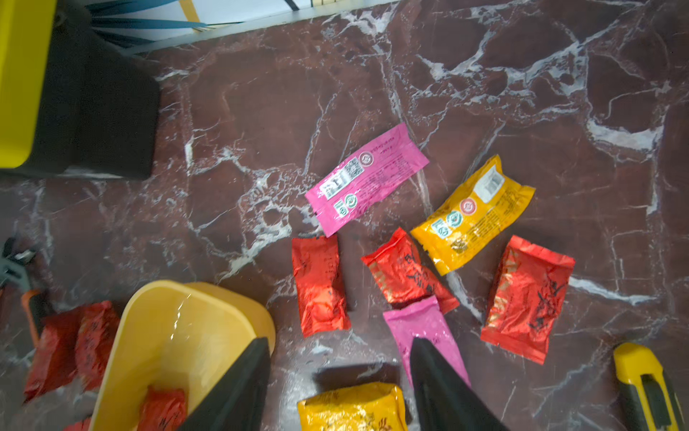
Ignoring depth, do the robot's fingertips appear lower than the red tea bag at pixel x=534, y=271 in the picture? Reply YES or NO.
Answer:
YES
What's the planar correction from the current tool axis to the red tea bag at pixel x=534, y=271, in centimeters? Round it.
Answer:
right by 18 centimeters and down by 6 centimeters
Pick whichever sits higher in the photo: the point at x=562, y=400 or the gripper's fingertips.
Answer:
the gripper's fingertips
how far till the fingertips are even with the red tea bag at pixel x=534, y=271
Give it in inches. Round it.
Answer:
approx. 5 inches
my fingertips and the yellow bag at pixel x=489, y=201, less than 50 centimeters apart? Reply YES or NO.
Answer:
YES
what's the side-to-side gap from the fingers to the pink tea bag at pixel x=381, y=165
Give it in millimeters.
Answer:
right by 45 millimeters
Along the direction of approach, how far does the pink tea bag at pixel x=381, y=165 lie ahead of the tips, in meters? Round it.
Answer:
approx. 0.20 meters
